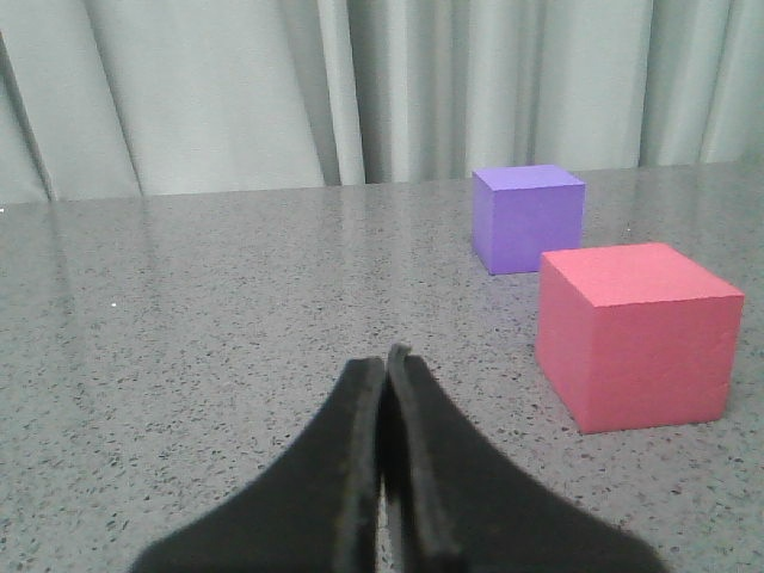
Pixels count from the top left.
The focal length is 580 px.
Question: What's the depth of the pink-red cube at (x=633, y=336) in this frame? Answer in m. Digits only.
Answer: 0.23

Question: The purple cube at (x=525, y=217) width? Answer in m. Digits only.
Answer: 0.08

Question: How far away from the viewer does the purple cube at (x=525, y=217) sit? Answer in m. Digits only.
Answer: 0.38

